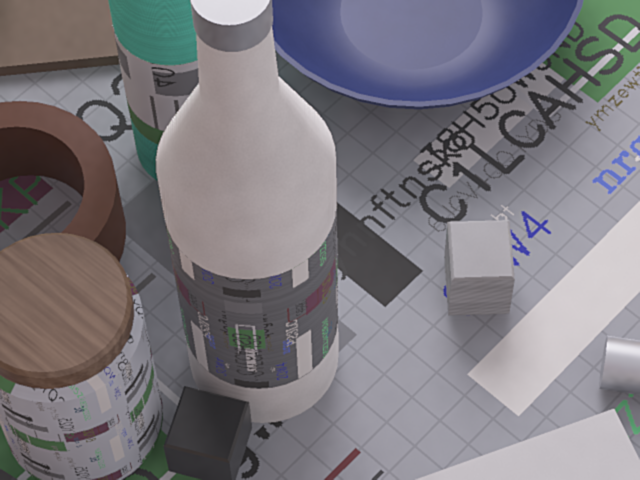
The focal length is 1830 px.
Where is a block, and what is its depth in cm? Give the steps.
Pixel: (479, 267)
Edges: (477, 221), (481, 313)
Apparent size = √((481 - 477)² + (313 - 221)²) = 92 px
Real size ≈ 4.9 cm
Distance from the camera = focal length × real size / apparent size = 1830 × 4.9 / 92 = 97.5 cm
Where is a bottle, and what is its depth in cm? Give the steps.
Pixel: (251, 220)
Edges: (164, 212), (336, 208)
Apparent size = √((336 - 164)² + (212 - 208)²) = 172 px
Real size ≈ 7.4 cm
Distance from the camera = focal length × real size / apparent size = 1830 × 7.4 / 172 = 78.7 cm
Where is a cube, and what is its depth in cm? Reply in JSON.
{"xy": [208, 435], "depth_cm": 87.7}
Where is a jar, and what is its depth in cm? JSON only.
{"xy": [74, 361], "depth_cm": 79.1}
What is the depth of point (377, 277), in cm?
95.6
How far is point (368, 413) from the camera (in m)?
0.917
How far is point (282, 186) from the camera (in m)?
0.744
